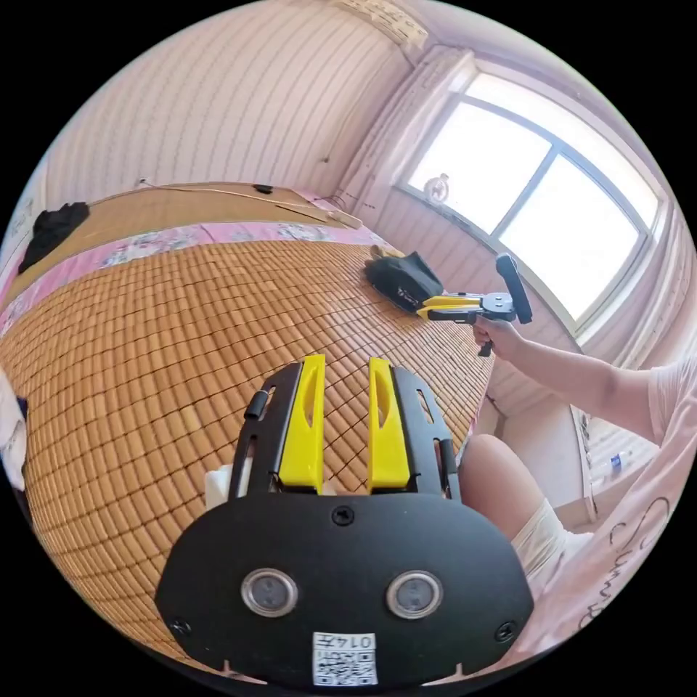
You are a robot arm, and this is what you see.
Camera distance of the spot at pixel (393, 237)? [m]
1.598 m
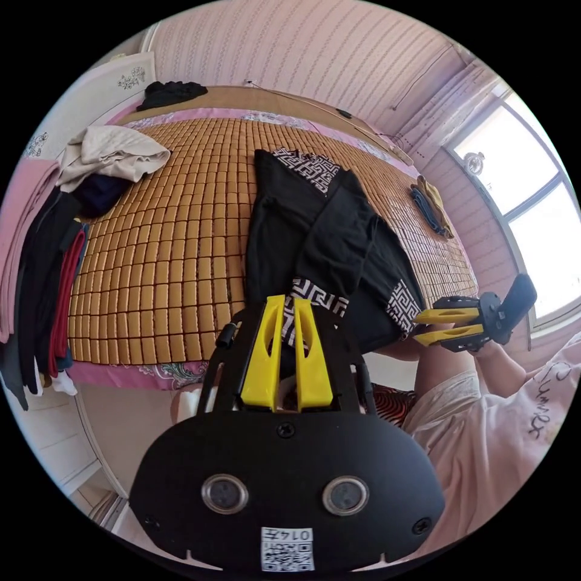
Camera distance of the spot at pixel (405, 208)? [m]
0.565 m
